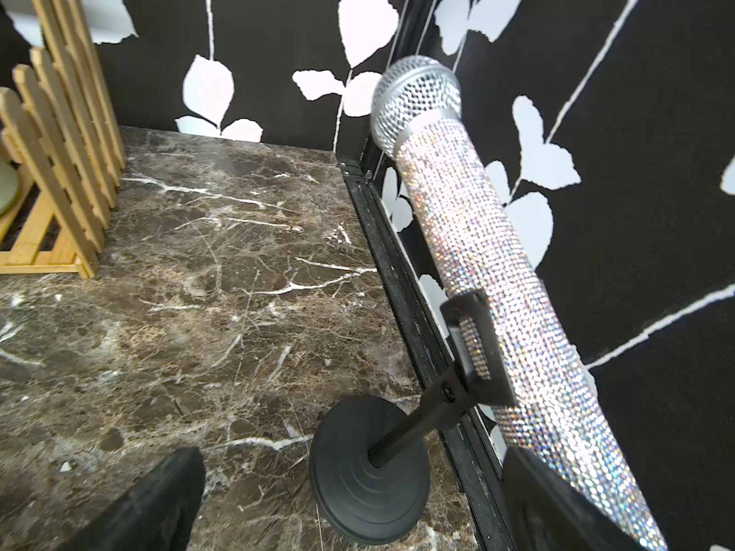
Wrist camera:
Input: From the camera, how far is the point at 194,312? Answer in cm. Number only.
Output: 32.2
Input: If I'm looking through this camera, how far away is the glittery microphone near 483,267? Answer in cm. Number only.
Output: 13.9
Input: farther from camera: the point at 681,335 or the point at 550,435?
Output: point at 681,335
